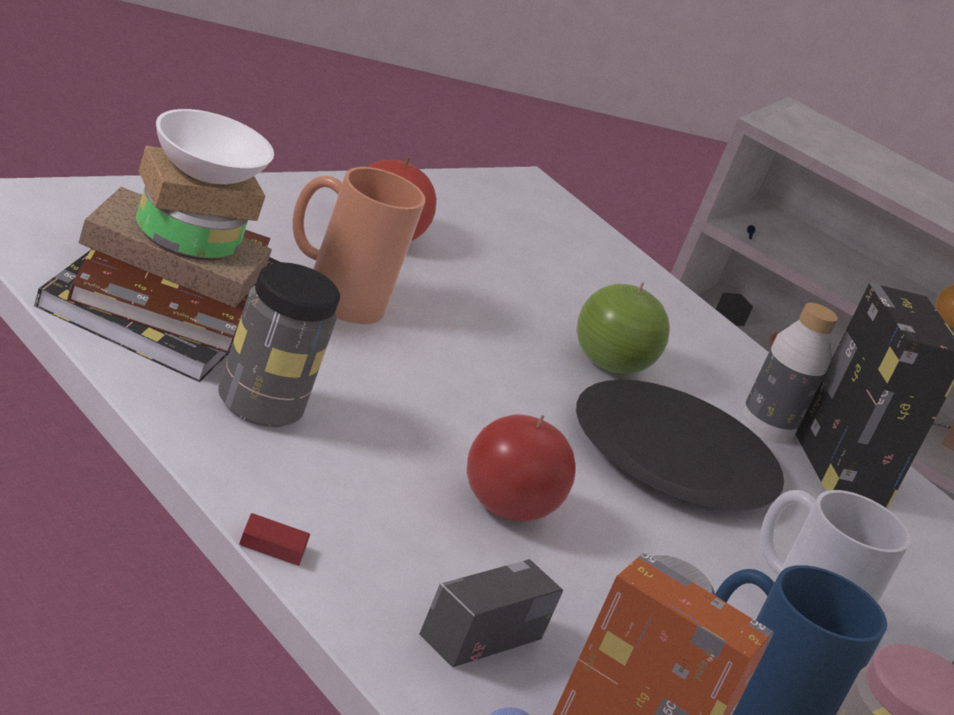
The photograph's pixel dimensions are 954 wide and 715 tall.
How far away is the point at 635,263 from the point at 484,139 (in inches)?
97.91

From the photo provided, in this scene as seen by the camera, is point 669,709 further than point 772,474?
No

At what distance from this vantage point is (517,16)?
4.647m

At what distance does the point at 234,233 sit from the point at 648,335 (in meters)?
0.381

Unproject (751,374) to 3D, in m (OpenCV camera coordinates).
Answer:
(0.255, 0.016, 1.845)

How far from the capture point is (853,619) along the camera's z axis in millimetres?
1350

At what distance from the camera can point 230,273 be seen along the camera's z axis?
1.548m

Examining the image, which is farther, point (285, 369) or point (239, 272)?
point (239, 272)

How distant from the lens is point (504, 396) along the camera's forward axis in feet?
5.398

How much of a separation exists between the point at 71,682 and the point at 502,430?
3.787 ft

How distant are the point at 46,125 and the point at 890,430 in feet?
7.971

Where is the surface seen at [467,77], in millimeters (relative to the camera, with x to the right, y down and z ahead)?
(-24, -664, 4702)

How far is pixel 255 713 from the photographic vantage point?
2493 millimetres

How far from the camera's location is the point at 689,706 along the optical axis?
1137mm

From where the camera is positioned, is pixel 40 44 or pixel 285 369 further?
pixel 40 44

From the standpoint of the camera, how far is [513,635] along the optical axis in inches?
52.46

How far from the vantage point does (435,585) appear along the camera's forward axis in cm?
137.7
